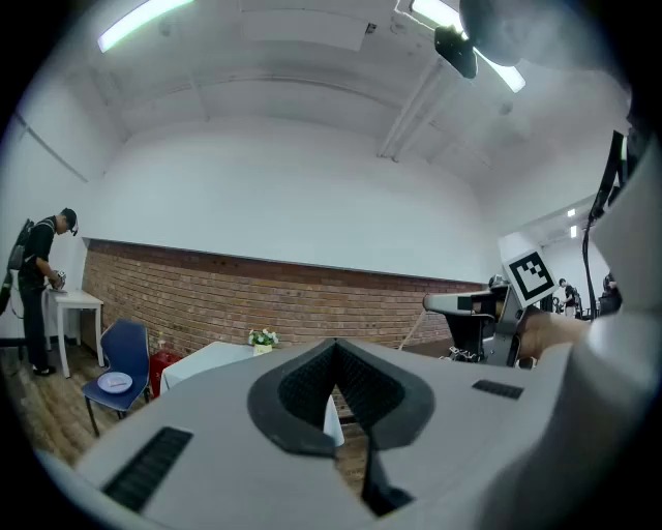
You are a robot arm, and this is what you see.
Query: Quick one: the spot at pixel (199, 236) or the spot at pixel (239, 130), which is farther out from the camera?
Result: spot at pixel (239, 130)
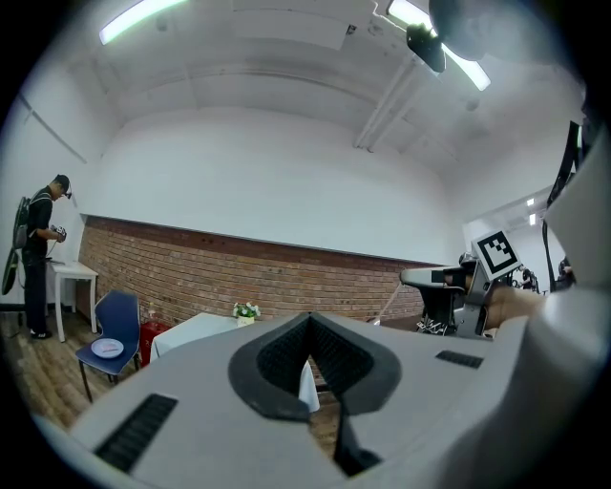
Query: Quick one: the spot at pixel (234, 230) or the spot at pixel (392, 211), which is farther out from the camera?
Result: spot at pixel (392, 211)
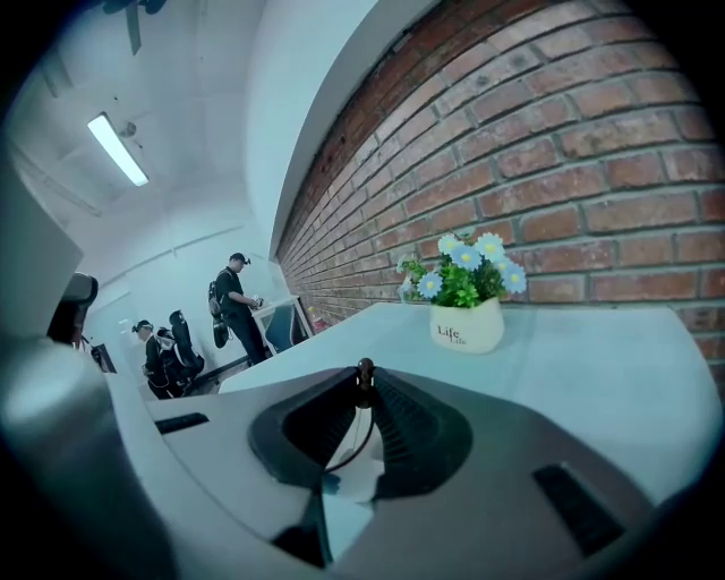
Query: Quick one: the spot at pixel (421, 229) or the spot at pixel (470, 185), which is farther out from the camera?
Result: spot at pixel (421, 229)
